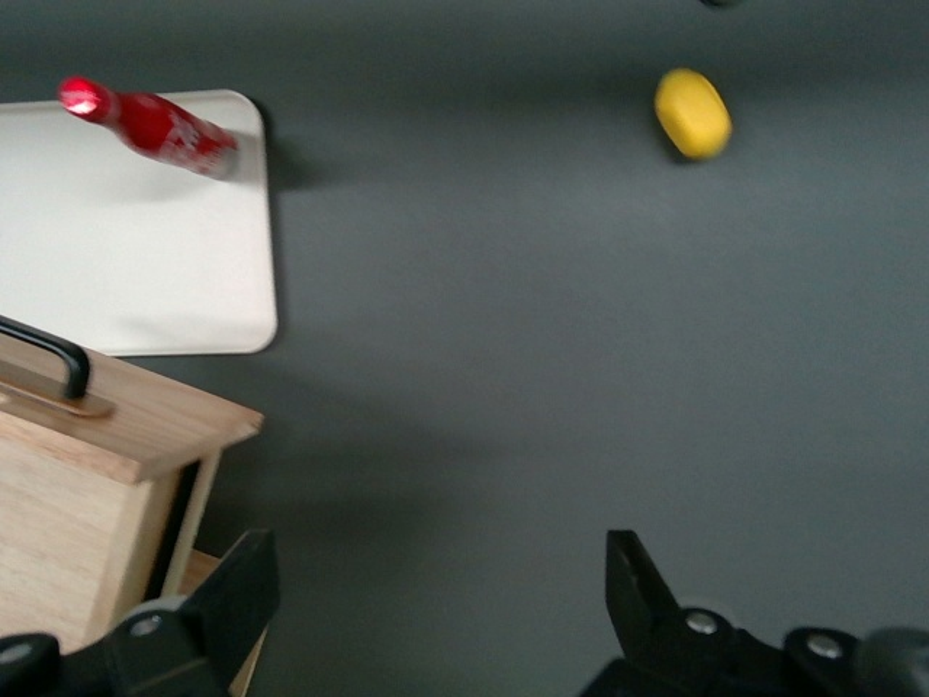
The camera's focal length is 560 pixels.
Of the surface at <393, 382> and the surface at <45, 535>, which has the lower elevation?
the surface at <393, 382>
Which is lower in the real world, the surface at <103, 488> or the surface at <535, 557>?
the surface at <535, 557>
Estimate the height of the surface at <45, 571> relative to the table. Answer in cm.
around 27.2 centimeters
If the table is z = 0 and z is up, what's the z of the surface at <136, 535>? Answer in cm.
around 30.5 centimeters
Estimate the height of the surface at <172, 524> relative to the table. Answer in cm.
around 27.7 centimeters
